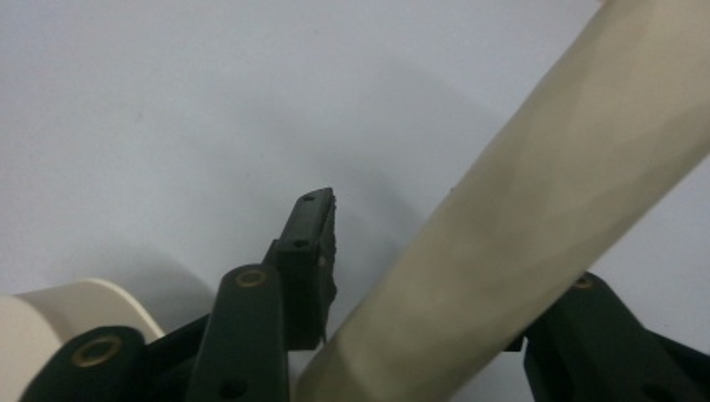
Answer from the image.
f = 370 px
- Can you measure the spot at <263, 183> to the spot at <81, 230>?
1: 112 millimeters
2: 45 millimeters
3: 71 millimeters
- 3
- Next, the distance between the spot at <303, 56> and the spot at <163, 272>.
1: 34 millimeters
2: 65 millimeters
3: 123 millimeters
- 3
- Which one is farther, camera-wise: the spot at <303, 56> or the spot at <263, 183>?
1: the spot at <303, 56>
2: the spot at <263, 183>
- 1
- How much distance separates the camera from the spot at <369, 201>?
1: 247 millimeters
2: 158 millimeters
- 2
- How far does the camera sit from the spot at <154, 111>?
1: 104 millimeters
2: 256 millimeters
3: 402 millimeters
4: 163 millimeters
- 4
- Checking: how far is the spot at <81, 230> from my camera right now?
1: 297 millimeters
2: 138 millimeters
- 2
